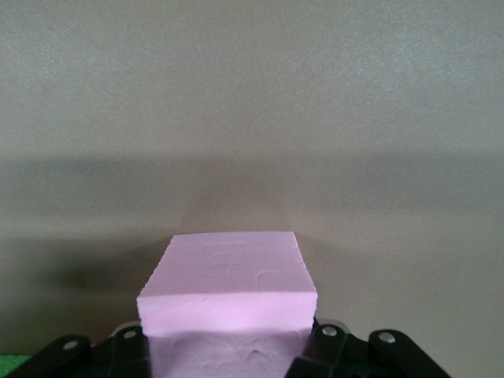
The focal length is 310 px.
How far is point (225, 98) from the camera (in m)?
0.15
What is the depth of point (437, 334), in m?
0.18
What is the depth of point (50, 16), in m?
0.14
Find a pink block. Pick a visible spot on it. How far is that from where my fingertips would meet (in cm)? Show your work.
Where the fingertips would meet: at (233, 301), depth ~ 16.4 cm
Pink block: at (226, 302), depth ~ 10.2 cm
Forward = object depth - fingertip depth = 10.2 - 16.4 = -6.2 cm
Right of the fingertips ~ 0.2 cm
Down from the fingertips ~ -2.2 cm
Total distance = sqrt(forward**2 + right**2 + down**2) = sqrt((-6.2)**2 + 0.2**2 + (-2.2)**2) = 6.6 cm
